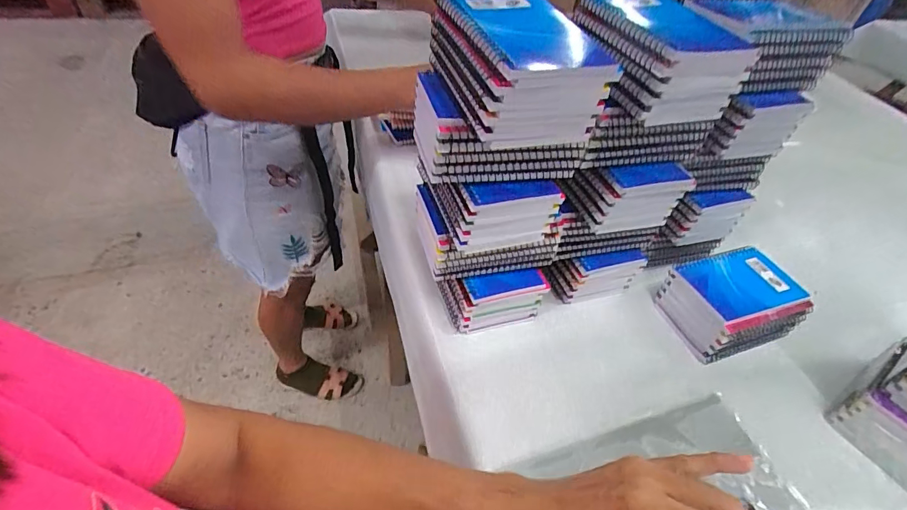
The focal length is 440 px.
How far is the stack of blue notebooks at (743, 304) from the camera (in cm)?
51.1
